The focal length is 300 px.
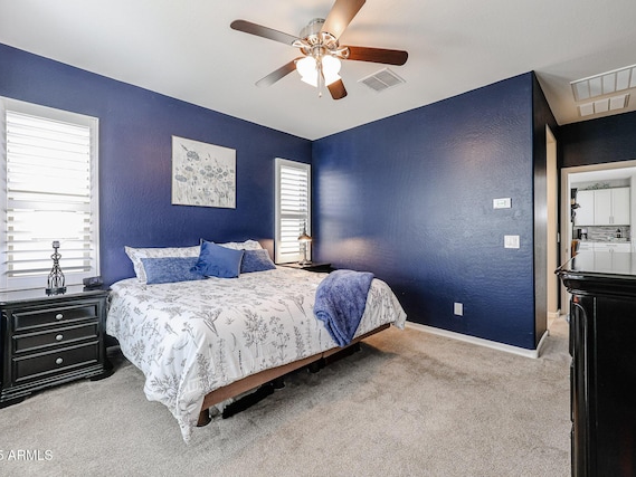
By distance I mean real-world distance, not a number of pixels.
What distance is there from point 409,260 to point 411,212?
2.03ft

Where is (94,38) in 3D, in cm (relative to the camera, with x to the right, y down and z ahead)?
(-181, -163, 251)

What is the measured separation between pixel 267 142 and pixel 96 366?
3.38 m

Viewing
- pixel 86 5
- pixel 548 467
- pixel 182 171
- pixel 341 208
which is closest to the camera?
pixel 548 467

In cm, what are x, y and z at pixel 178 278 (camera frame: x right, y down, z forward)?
(-138, 40, 303)

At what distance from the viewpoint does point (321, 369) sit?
2.62 metres

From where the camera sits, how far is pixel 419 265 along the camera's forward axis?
3718 millimetres

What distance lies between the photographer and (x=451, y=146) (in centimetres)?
340

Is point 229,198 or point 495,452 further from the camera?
point 229,198

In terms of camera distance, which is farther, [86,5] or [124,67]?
[124,67]

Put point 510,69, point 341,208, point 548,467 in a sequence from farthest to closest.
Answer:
point 341,208
point 510,69
point 548,467

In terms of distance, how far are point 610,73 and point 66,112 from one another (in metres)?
5.15

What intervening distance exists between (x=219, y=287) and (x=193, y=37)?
207 cm

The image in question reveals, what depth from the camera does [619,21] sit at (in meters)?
2.08

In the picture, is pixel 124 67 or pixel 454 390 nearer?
pixel 454 390

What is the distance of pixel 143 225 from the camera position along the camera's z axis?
3386 millimetres

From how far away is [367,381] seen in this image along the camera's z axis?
7.84 ft

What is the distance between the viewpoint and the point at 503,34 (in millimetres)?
2274

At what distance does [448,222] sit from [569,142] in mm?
2341

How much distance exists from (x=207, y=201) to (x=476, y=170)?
3237 mm

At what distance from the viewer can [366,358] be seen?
2821 millimetres

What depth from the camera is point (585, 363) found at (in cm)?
80

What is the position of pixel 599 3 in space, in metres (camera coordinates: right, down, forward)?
(1.90, -1.58, 1.94)
